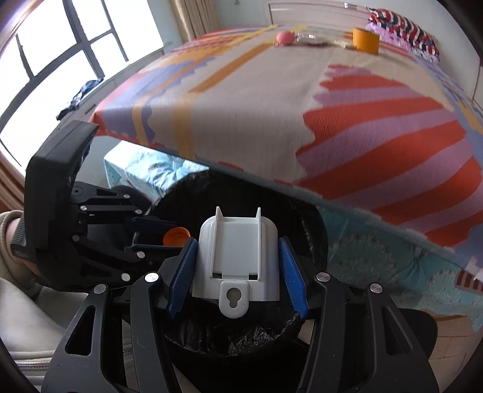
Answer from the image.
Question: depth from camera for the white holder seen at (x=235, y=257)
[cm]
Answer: 10.2 cm.

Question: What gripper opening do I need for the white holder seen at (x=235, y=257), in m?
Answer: 0.049 m.

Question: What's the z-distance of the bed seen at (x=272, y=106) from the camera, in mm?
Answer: 122 mm.

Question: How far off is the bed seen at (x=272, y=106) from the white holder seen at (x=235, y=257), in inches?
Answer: 4.1 in.

